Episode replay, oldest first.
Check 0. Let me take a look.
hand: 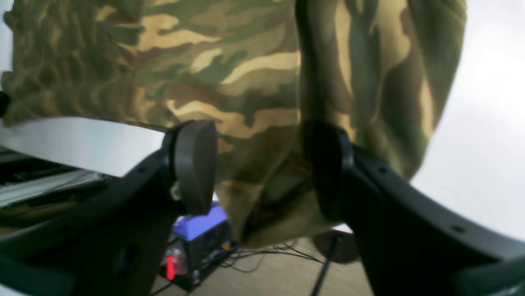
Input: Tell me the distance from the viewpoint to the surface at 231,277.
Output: That's 47.3 in.
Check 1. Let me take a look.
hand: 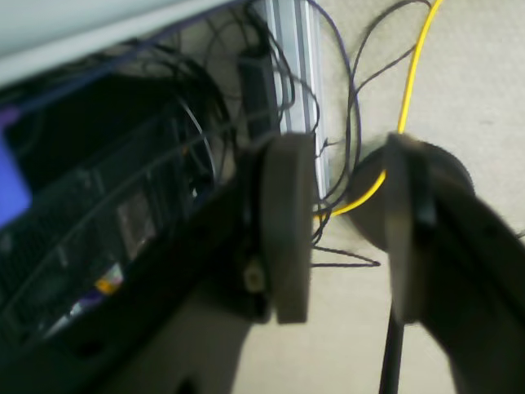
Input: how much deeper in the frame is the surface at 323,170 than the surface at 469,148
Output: Roughly 4.2 in farther from the camera.
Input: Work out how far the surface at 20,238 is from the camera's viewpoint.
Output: 18.9 in.
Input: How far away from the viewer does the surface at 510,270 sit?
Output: Around 2.6 in.
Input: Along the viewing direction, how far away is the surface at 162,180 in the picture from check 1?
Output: 26.8 in or so.
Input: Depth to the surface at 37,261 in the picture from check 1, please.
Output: The camera is 19.6 in from the surface at 37,261 in the picture from check 1.
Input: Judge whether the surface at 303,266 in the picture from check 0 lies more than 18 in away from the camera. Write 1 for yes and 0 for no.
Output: 1
